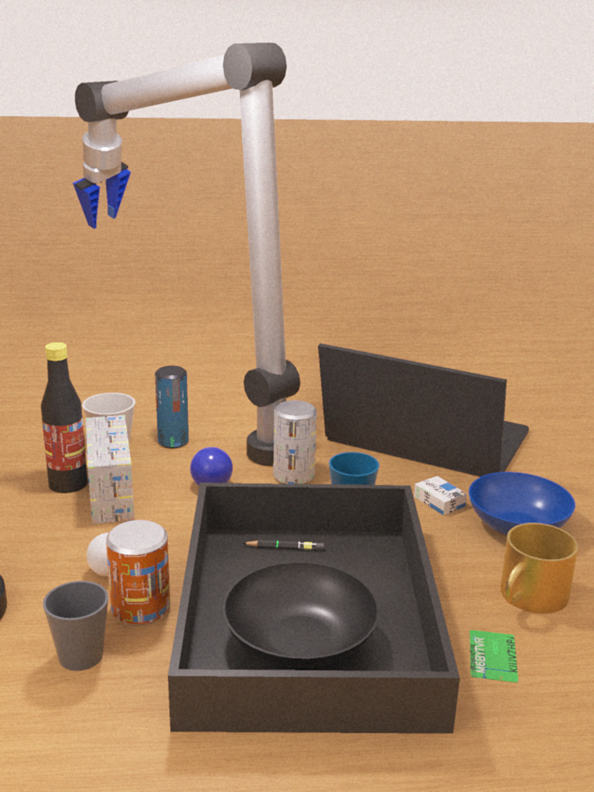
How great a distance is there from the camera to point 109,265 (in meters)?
2.56

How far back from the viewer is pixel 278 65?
1314 millimetres

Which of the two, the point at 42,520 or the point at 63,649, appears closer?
the point at 63,649

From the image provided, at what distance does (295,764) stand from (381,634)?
22.9 cm

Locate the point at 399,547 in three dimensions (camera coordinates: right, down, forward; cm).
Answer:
(14.4, 21.4, 129.5)

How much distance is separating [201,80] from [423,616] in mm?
830

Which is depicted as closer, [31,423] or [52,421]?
[52,421]

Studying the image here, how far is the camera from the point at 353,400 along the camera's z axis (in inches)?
59.89

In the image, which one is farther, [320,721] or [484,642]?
[484,642]

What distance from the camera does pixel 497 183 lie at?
3.77 meters

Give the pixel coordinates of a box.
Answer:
(109, 469)

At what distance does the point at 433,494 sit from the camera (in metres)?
1.39

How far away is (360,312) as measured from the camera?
7.350ft

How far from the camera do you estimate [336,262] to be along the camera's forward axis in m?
2.64

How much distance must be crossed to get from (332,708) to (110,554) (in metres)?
0.33

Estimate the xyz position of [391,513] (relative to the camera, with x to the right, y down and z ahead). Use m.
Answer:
(0.136, 0.168, 1.320)

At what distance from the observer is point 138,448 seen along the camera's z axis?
1.56 meters

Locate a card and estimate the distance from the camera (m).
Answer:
[493,656], 1.092 m

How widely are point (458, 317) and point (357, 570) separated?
110.9 cm
